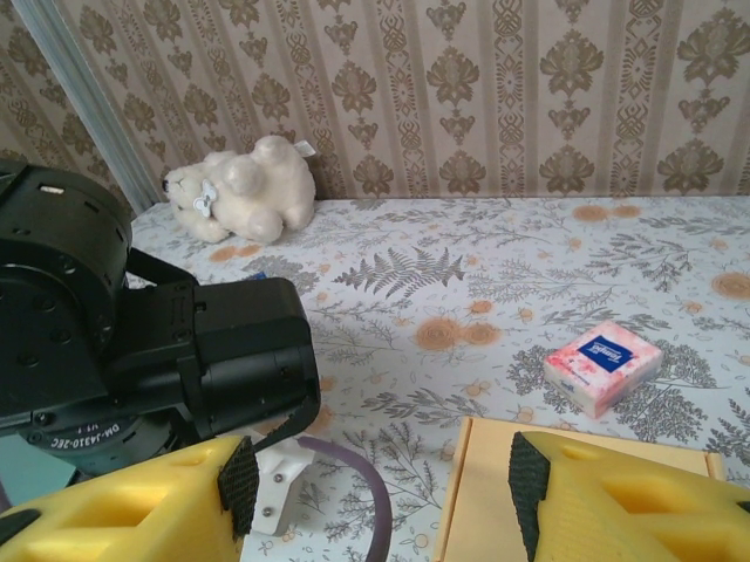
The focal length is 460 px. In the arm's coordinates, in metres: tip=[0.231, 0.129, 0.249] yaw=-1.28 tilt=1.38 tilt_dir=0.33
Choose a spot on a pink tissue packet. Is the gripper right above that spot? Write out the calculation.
Pink tissue packet: pixel (600, 368)
Going straight down, the gripper lands: below the picture
Error right in the picture ≈ 0.130 m
Error up in the picture ≈ 0.186 m
Picture right, in the arm's axes = (cos(yaw), sin(yaw)) = (cos(-1.28), sin(-1.28)) = (0.287, -0.958)
Picture up, in the arm's axes = (-sin(yaw), cos(yaw)) = (0.958, 0.287)
Move = error right * picture right + error up * picture up = 0.130 * (0.287, -0.958) + 0.186 * (0.958, 0.287) = (0.215, -0.071) m
Goal = tip + move = (0.231, 0.129) + (0.215, -0.071) = (0.446, 0.058) m
Length of the move = sqrt(0.215^2 + (-0.071)^2) = 0.226 m
Lined up (within 0.02 m)? 0.226 >= 0.02, so no
